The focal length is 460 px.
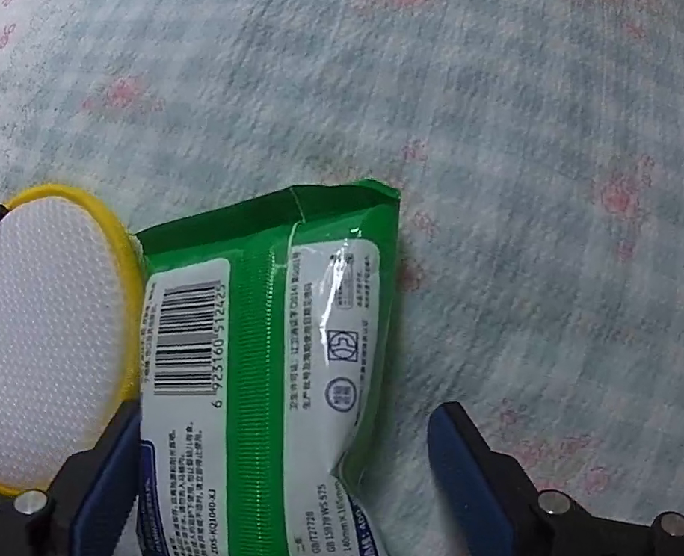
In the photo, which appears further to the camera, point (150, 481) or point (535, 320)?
point (535, 320)

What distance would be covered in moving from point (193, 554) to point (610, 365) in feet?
0.390

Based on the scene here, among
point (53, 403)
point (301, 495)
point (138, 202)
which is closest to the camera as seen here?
point (301, 495)

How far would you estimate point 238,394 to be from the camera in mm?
92

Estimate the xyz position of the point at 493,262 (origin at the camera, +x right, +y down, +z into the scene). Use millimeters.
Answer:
(41, -4, 121)

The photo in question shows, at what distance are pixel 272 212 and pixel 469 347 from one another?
2.44 inches

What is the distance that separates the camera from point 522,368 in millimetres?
116

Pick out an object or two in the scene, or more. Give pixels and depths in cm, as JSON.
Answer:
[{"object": "sponge", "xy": [33, 347], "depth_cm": 11.4}, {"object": "bedspread", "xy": [510, 79], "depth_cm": 13.0}, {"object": "pack", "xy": [287, 400], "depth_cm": 8.8}]

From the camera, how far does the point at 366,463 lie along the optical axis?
11.5cm

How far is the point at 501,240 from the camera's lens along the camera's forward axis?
0.122 meters

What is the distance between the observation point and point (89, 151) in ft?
0.465

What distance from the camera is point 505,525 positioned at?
70 millimetres

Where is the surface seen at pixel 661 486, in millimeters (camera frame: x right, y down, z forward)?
(100, 61, 104)

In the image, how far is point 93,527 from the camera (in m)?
0.068

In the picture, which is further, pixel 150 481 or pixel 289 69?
pixel 289 69

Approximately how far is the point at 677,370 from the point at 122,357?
0.528 ft

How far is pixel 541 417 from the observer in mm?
113

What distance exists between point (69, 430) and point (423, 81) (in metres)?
0.149
